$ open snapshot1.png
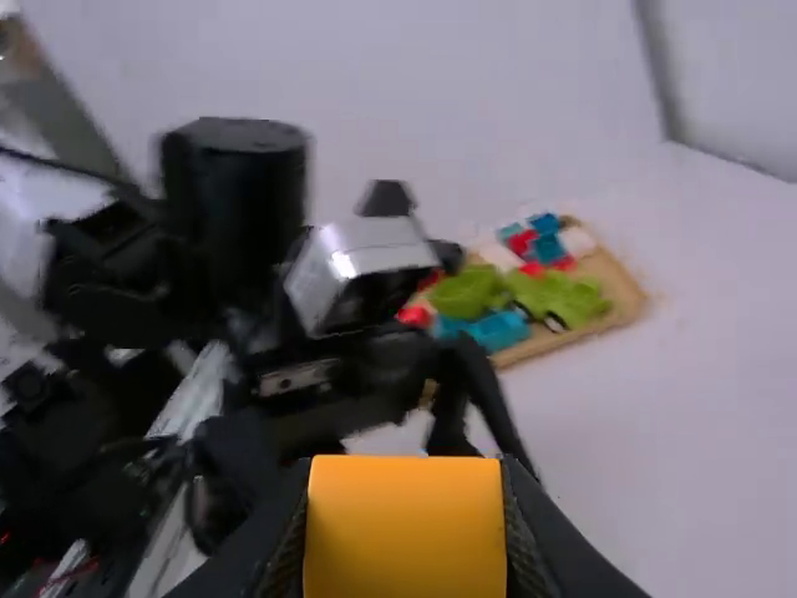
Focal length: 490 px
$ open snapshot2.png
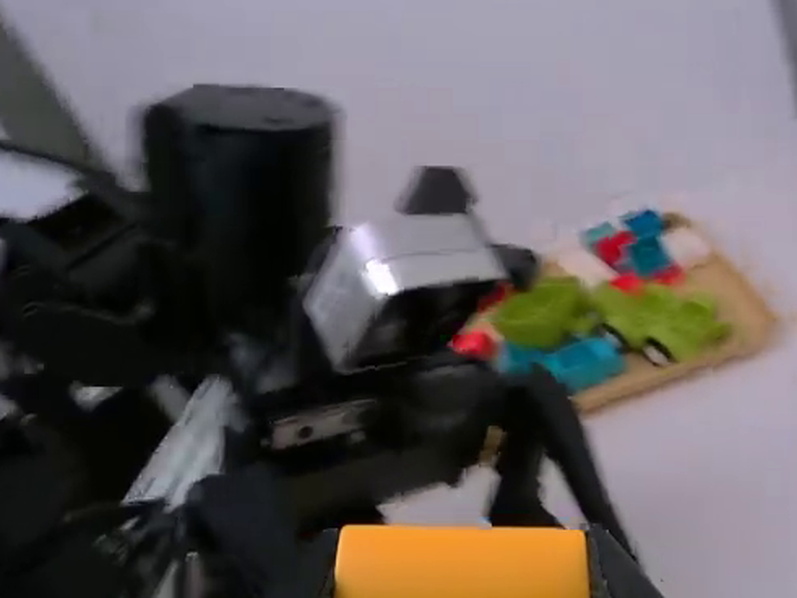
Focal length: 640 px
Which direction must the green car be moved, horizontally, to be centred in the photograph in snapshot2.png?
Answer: Left
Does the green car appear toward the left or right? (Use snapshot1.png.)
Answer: Right
